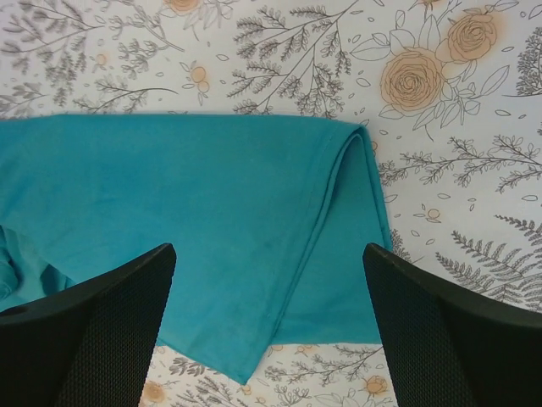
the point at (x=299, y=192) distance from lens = 25.9 cm.
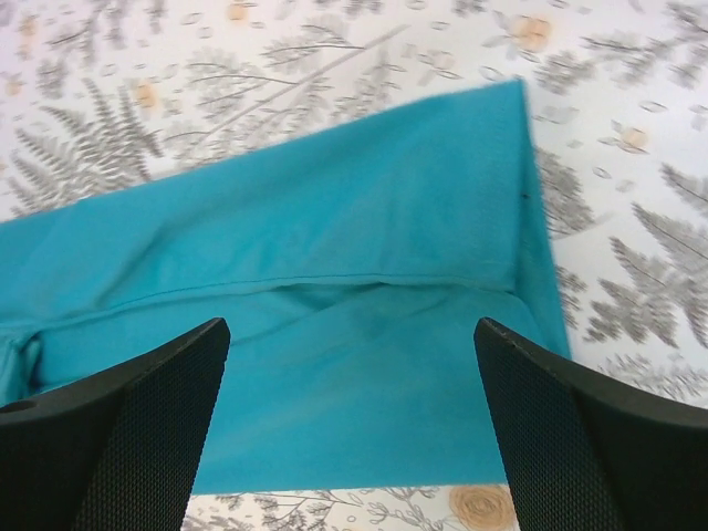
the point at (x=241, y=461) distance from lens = 29.8 cm.
